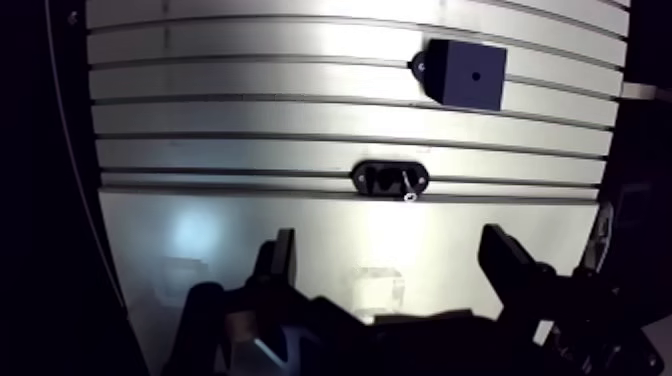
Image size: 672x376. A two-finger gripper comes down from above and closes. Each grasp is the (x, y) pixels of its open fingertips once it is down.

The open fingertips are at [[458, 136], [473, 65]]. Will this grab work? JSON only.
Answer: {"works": false, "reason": "finger_hits_object"}

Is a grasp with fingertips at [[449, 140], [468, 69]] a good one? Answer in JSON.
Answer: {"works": false, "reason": "finger_hits_object"}

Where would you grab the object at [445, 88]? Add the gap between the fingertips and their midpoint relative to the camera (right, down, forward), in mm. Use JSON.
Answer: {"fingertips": [[455, 109], [460, 35]], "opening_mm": 90, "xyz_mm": [160, -140, 415]}

